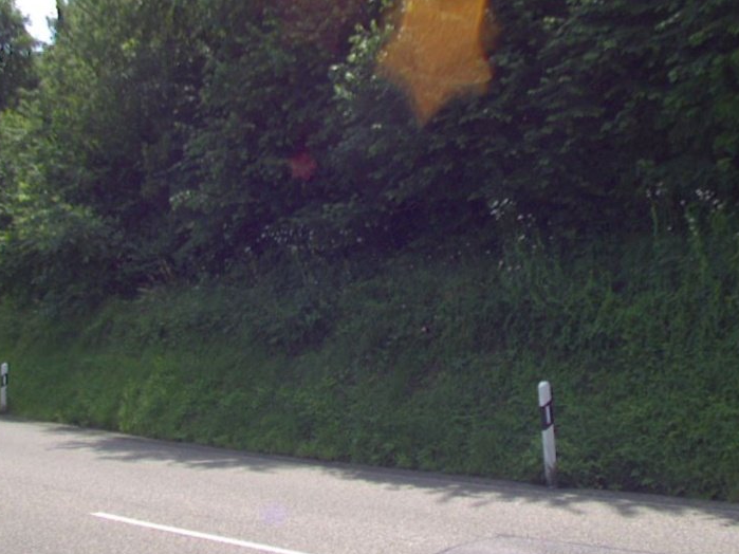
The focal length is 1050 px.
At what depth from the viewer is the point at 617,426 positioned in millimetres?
12002

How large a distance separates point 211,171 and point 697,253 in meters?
10.8

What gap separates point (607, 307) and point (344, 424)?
3944mm

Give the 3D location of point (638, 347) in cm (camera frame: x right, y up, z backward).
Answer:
(311, -80, -1262)

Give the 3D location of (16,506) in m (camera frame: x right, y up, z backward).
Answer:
(-3.61, -2.28, -10.41)

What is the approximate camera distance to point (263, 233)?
1957 cm

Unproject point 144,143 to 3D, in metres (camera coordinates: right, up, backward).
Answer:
(-5.61, 3.22, -25.99)

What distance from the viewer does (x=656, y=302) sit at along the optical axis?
12746 mm

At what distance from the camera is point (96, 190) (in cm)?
2446

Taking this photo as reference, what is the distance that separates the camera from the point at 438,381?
14.5m

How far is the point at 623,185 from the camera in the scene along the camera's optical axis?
14.3m

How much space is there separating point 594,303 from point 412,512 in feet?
13.7

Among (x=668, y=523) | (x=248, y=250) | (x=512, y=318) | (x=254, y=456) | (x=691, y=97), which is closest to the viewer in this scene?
(x=668, y=523)

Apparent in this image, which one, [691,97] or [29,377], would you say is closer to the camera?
[691,97]

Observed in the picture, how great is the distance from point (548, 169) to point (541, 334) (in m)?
2.04

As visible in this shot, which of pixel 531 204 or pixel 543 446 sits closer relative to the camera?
pixel 543 446

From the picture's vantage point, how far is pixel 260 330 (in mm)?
17391

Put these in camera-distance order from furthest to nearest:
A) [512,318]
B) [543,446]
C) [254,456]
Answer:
[254,456] → [512,318] → [543,446]

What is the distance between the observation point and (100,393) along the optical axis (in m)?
20.4

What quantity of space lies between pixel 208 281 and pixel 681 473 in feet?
40.2

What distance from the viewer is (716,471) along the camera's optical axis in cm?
1087

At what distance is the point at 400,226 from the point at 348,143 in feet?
6.67
